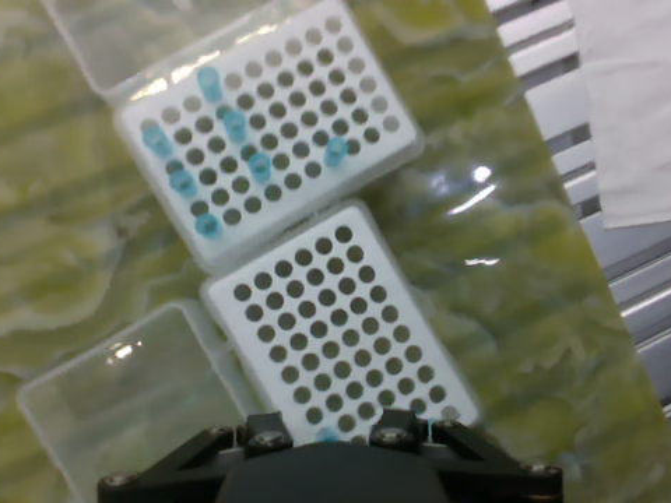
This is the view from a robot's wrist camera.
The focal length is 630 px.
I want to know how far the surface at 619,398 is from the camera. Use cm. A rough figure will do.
Roughly 35cm.
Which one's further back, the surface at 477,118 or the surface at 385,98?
The surface at 477,118.
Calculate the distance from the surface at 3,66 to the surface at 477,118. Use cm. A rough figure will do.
Roughly 25cm.
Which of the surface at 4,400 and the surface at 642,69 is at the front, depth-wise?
The surface at 4,400.
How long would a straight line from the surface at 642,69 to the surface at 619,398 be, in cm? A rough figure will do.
Roughly 19cm.
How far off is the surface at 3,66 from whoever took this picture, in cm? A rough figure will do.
Roughly 33cm.
